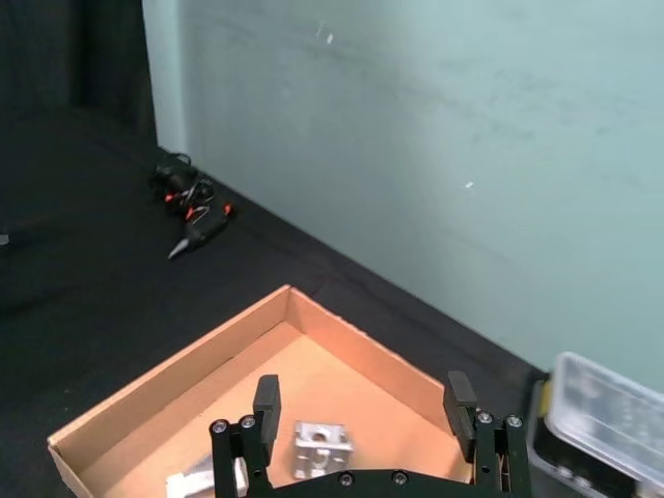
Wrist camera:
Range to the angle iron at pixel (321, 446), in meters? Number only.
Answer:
0.250
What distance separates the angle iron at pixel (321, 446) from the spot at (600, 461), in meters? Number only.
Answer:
0.194
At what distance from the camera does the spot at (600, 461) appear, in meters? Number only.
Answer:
0.278
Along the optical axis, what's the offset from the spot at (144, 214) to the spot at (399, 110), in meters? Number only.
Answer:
0.192
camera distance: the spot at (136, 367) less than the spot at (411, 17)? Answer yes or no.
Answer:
Yes.
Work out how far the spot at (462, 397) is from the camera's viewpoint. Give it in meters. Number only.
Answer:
0.145
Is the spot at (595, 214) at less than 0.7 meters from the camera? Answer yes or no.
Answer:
Yes.
